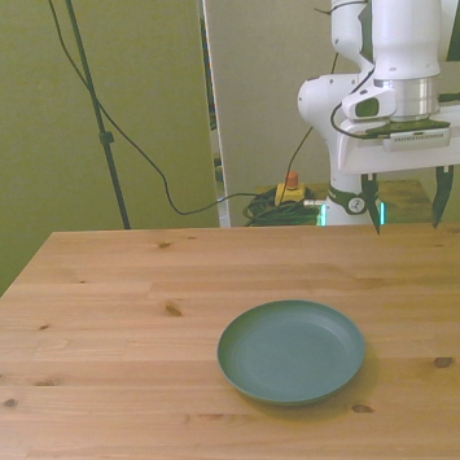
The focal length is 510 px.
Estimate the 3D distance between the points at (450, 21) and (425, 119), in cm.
13.6
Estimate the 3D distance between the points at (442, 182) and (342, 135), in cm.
16.4
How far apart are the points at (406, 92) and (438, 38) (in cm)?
7.3
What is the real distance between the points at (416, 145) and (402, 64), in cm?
11.4
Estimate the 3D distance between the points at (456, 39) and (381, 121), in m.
0.156
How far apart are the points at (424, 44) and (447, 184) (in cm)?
20.0
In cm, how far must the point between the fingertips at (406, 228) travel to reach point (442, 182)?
8.8
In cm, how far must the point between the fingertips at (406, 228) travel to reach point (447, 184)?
8.9
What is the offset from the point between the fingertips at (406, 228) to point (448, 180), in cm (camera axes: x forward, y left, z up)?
-4.6, -5.0, 6.5
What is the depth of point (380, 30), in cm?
63.0
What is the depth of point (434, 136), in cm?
69.6
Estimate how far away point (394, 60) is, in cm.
63.5
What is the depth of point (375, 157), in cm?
70.7
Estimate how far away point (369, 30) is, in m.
0.673
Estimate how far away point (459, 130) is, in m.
0.692
